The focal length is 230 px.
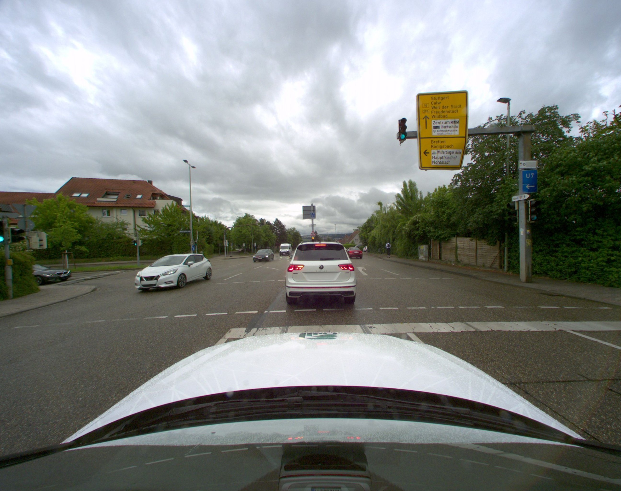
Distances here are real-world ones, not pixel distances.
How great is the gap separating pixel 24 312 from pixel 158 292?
3.38 metres

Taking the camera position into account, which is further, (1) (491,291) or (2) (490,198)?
(2) (490,198)

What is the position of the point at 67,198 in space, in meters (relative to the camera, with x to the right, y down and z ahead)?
(-35.66, -6.46, 33.52)

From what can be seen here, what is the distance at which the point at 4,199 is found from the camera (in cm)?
3772

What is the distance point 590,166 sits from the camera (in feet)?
24.1

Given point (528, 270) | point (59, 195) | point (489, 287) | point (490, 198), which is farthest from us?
point (59, 195)

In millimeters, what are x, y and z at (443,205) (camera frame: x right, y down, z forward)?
(10143, -3003, 18304)

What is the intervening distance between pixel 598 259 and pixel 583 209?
201 cm

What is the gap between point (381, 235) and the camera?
32988mm

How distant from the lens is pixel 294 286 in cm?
549

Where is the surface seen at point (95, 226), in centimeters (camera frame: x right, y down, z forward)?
(-3136, -254, 3326)

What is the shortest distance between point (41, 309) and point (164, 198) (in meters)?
43.6

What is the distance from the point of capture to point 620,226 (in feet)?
25.3

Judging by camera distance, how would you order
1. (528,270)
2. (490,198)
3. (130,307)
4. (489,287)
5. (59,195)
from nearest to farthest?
(130,307) < (489,287) < (528,270) < (490,198) < (59,195)

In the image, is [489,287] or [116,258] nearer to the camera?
[489,287]

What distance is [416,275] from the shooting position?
38.3 feet

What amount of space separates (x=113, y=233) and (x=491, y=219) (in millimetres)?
44098

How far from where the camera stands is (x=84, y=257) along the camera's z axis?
32563 millimetres

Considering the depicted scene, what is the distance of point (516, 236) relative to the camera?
11.4 metres

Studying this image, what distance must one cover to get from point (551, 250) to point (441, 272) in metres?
4.65

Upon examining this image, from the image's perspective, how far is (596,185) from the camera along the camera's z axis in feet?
24.5

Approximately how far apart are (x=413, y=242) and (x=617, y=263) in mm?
14932
